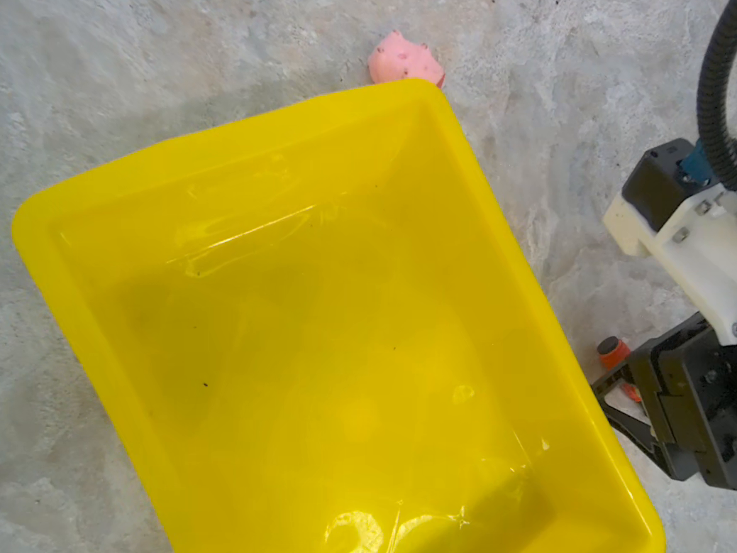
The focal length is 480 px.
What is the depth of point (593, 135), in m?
0.360
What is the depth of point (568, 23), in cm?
37.4
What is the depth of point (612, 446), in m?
0.220
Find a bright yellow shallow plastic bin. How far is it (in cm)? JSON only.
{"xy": [286, 280], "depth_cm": 25.5}
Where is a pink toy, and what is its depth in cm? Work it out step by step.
Location: (399, 58)
Endpoints: (370, 55), (435, 60)
Apparent size = √((435 - 370)² + (60 - 55)²) = 65 px
Real size ≈ 3.8 cm
Depth = focal length × real size / apparent size = 480 × 3.8 / 65 = 28.1 cm
